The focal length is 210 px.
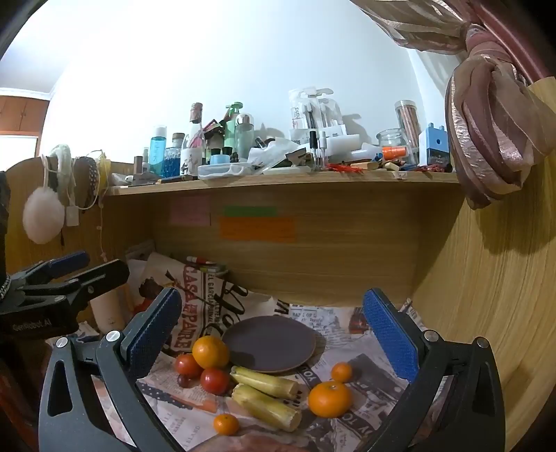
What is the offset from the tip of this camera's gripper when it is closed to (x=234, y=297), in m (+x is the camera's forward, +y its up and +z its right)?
(0.371, -0.124, -0.093)

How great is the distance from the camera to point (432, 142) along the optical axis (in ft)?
0.90

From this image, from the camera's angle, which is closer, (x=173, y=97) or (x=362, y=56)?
(x=362, y=56)

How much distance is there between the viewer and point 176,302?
9.9cm

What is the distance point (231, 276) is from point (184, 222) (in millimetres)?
213

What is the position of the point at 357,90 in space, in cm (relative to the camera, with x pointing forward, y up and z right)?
(44.5, 36.7, 22.5)

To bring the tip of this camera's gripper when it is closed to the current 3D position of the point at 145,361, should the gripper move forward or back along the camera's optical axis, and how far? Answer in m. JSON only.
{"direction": "back", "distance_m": 0.065}

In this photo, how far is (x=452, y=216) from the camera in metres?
0.28

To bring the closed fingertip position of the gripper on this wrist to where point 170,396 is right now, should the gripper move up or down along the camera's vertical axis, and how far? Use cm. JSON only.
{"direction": "down", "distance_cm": 22.8}

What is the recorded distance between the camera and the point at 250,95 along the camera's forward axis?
1.705 ft

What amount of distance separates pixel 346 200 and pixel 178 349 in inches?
20.09

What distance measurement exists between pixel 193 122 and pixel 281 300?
1.556ft

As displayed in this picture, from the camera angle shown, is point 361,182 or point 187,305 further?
point 187,305

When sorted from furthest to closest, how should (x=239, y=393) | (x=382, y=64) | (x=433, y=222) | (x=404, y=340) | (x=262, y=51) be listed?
1. (x=262, y=51)
2. (x=382, y=64)
3. (x=433, y=222)
4. (x=239, y=393)
5. (x=404, y=340)

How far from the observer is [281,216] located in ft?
1.75

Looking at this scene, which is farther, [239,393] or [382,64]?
[382,64]

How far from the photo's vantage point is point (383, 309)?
86mm

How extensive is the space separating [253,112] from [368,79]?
336 mm

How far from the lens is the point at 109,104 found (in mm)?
681

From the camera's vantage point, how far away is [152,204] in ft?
2.07

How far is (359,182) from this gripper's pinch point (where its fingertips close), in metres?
0.22

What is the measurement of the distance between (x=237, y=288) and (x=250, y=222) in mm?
171

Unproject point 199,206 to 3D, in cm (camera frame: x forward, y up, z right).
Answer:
(58.6, 7.0, -20.4)

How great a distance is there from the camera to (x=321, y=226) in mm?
511

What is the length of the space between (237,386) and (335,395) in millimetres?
147

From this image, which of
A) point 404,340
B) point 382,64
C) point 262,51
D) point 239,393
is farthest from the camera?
point 262,51

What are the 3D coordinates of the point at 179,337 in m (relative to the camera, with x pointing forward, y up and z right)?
(0.418, -0.245, -0.213)
